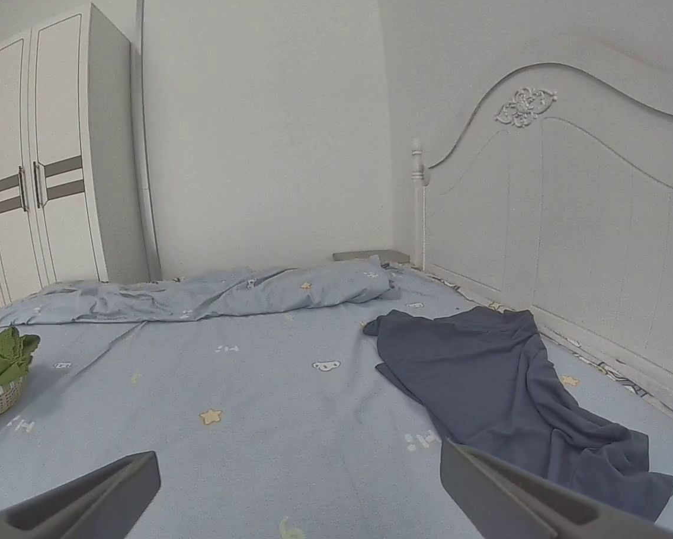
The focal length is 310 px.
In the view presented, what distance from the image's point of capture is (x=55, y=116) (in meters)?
1.076

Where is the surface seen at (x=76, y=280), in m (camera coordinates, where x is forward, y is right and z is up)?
(1.222, -1.310, -0.027)

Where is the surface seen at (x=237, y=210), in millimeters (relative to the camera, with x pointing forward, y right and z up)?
(1834, -603, 372)

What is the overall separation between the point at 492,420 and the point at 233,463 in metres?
0.346

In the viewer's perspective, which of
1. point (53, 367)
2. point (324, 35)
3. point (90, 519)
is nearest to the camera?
point (90, 519)

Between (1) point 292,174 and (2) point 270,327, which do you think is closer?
(2) point 270,327

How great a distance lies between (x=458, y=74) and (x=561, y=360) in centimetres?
99.7

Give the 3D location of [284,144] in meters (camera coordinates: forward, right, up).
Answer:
(1.819, -0.302, 0.768)

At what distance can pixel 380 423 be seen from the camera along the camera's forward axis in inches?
15.58

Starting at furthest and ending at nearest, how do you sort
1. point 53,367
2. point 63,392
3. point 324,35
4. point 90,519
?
1. point 324,35
2. point 53,367
3. point 63,392
4. point 90,519

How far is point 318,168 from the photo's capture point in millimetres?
1880

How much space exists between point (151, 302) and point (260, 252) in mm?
1076

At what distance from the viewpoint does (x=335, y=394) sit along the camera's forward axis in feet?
1.537

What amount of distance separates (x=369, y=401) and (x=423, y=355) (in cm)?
17.1

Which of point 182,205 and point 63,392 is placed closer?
point 63,392

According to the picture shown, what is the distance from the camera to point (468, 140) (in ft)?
3.217

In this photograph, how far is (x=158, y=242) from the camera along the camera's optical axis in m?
1.772

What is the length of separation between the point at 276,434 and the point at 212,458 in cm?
9.1

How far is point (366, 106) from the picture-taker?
1865 mm

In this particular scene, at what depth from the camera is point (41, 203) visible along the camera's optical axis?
1.135 meters

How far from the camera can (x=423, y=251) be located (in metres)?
1.411

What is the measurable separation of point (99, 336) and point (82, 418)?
41.5 cm
